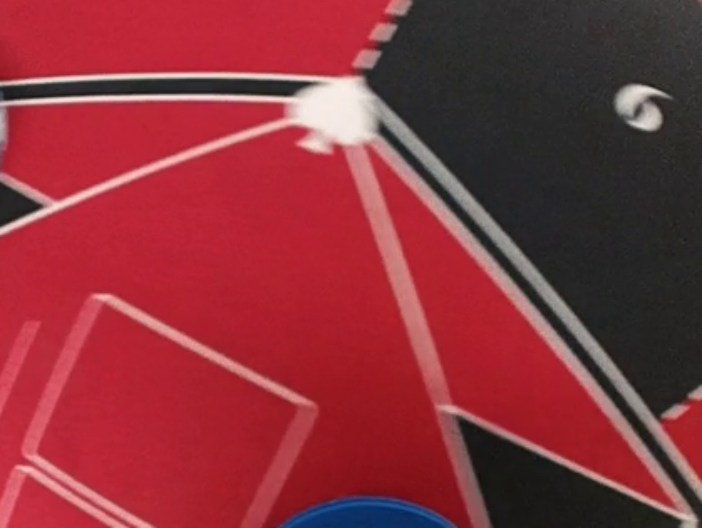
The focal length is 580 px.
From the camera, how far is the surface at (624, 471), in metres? Approx. 0.098 metres.
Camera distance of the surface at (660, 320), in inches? Approx. 4.1 inches.
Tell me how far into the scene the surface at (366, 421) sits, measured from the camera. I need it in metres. Approx. 0.099 metres.
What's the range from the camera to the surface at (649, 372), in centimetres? Approx. 10.2 centimetres.
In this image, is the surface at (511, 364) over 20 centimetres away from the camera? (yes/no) No.
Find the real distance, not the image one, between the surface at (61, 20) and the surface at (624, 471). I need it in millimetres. Approx. 154 millimetres.
